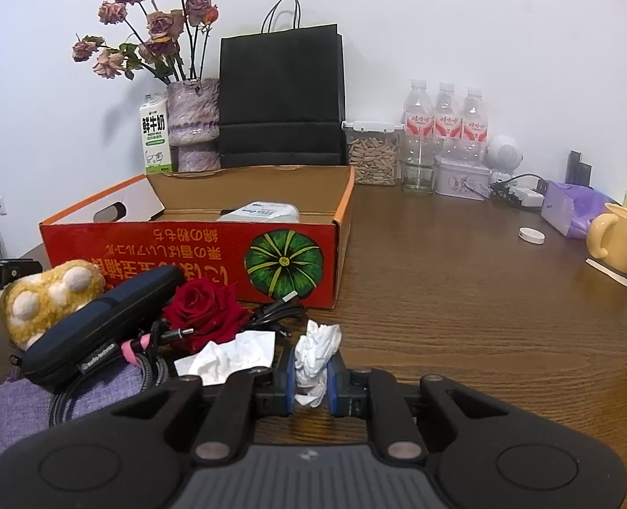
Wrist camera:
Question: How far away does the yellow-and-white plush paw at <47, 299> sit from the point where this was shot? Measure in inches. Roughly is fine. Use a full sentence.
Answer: The yellow-and-white plush paw at <47, 299> appears at a camera distance of 7 inches.

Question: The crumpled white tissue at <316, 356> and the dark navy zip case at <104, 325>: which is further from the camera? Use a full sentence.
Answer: Depth comparison of the crumpled white tissue at <316, 356> and the dark navy zip case at <104, 325>: the farther is the dark navy zip case.

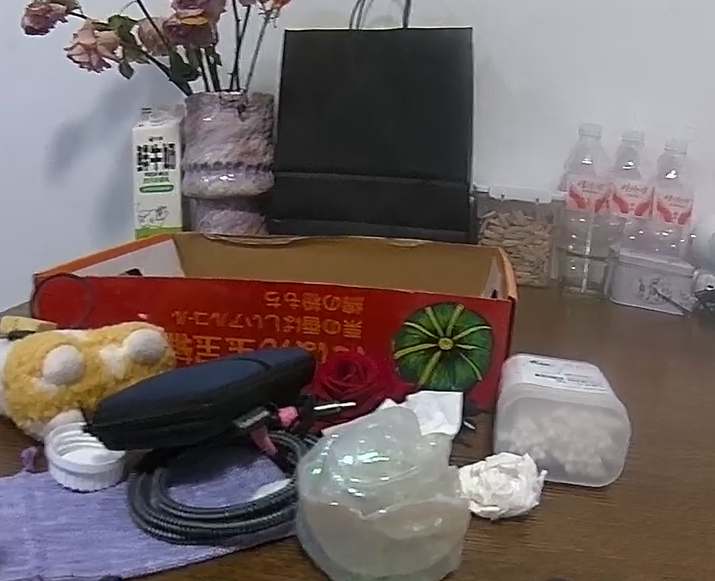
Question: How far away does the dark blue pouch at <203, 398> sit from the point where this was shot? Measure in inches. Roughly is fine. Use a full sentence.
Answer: The dark blue pouch at <203, 398> appears at a camera distance of 10 inches.

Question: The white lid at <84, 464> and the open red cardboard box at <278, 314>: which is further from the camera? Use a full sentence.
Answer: Depth comparison of the white lid at <84, 464> and the open red cardboard box at <278, 314>: the farther is the open red cardboard box.

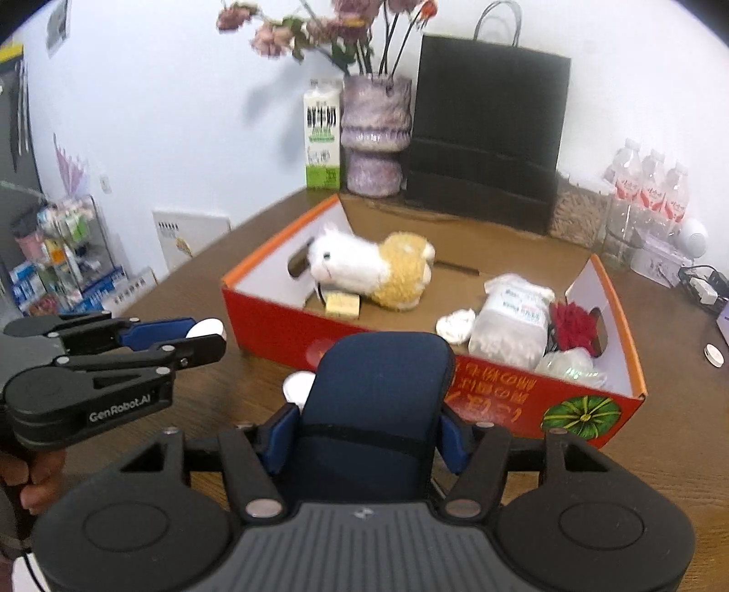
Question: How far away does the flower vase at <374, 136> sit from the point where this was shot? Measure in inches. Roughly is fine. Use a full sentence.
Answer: The flower vase at <374, 136> appears at a camera distance of 21 inches.

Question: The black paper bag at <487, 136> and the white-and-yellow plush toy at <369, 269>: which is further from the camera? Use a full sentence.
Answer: Depth comparison of the black paper bag at <487, 136> and the white-and-yellow plush toy at <369, 269>: the farther is the black paper bag.

